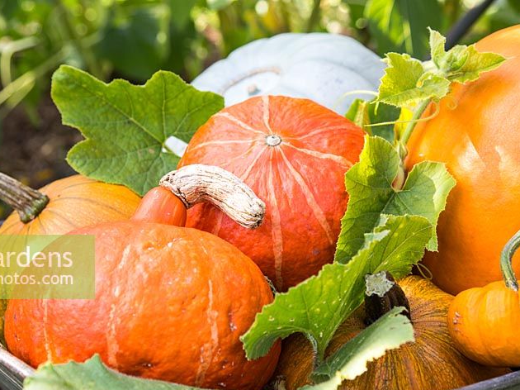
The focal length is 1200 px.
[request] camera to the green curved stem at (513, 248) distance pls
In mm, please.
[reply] It's about 839 millimetres away.
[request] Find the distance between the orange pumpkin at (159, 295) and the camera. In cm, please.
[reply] 80.5 centimetres from the camera.
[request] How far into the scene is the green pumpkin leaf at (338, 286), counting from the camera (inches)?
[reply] I'd estimate 31.6 inches.
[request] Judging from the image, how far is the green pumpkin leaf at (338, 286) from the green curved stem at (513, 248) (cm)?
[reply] About 13.3 centimetres.
